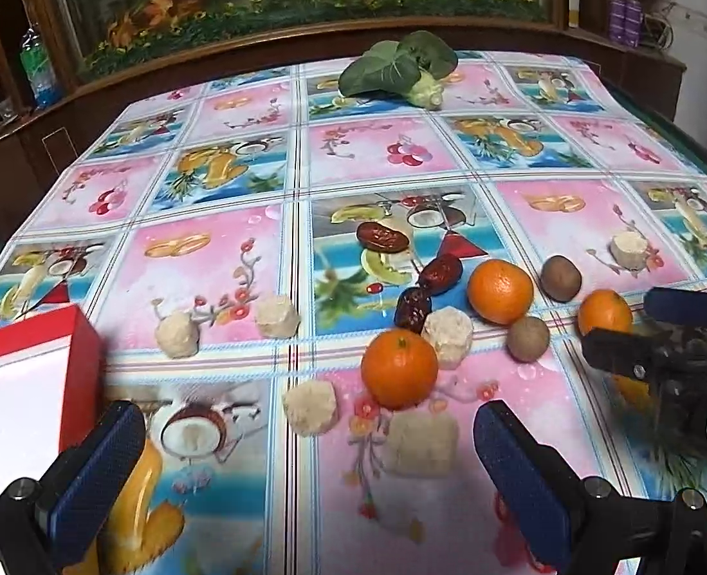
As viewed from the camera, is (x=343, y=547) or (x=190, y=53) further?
(x=190, y=53)

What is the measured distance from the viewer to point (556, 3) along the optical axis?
1.026m

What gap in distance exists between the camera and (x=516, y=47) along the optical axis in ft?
3.643

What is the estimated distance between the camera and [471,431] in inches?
6.39

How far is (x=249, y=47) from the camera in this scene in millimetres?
1052

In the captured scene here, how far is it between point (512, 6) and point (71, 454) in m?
1.580

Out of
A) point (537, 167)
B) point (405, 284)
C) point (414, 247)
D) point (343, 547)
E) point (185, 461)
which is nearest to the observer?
point (343, 547)

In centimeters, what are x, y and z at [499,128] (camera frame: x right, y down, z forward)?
(15.9, -16.7, 38.0)

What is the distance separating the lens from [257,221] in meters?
0.281

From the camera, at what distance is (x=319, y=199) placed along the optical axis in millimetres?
295

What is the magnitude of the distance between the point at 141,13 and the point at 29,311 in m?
1.264

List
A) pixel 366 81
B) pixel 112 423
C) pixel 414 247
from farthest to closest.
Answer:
pixel 366 81, pixel 414 247, pixel 112 423

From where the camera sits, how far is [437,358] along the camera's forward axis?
18.1 centimetres

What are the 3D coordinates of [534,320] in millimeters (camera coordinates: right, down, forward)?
(88, 16, 178)

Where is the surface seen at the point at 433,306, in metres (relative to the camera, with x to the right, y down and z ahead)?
(0.044, 0.010, 0.216)

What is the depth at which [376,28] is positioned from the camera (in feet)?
3.483

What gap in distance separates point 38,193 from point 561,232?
158.8 centimetres

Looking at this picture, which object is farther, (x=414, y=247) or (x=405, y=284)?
(x=414, y=247)

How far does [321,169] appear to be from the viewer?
1.089 feet

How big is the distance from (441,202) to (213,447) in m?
0.222

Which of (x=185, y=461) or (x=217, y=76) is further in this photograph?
(x=217, y=76)

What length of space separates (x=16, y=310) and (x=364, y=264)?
26.9 centimetres

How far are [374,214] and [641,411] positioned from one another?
213 millimetres
